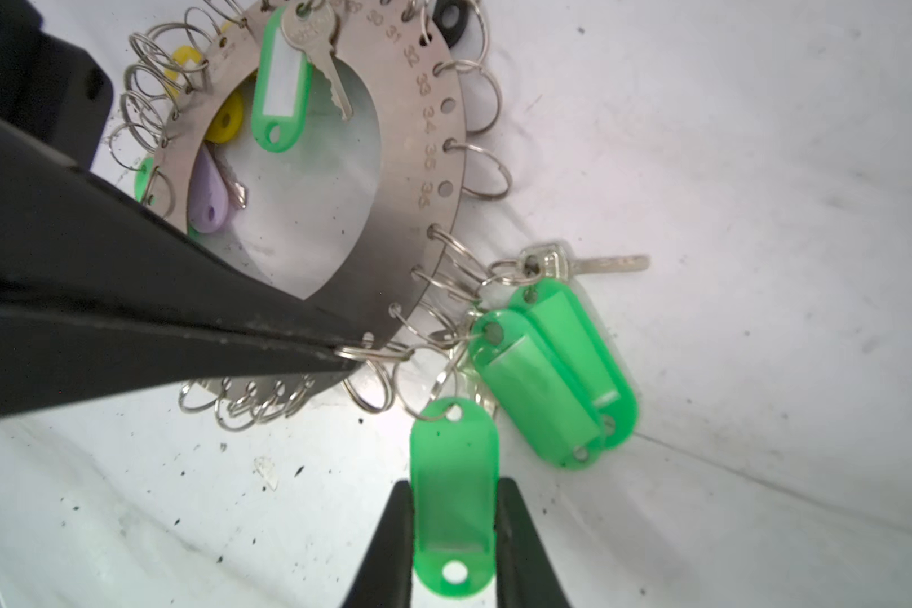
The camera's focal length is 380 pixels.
[request] With fake shallow focus locked on the nearest part of the scene, which of the green key tag located at (534, 386) or the lilac tag located at (207, 196) would look crisper?
[reply] The green key tag.
[request] Keeping the green key tag located at (534, 386) visible while masking the lilac tag located at (207, 196), from which side of the image should a card slide in: right or left?
[reply] Left.
[request] To set a cup at the far left of the pair in the image, next to which object should it go, the green key tag located at (534, 386) or the lilac tag located at (207, 196)?
[reply] The lilac tag.
[request] If the lilac tag located at (207, 196) and the green key tag located at (534, 386) were towed in a line straight toward the camera, would the lilac tag located at (207, 196) be in front?
[reply] No.
[request] Taking image rows numbered from the bottom, is the row of the lilac tag located at (207, 196) minus the row of the green key tag located at (534, 386) negative or positive?
[reply] Positive.
[request] If each object's y is its pixel distance from the top edge of the image, which is nearer zero, the green key tag located at (534, 386) or the lilac tag located at (207, 196)?
[reply] The lilac tag.
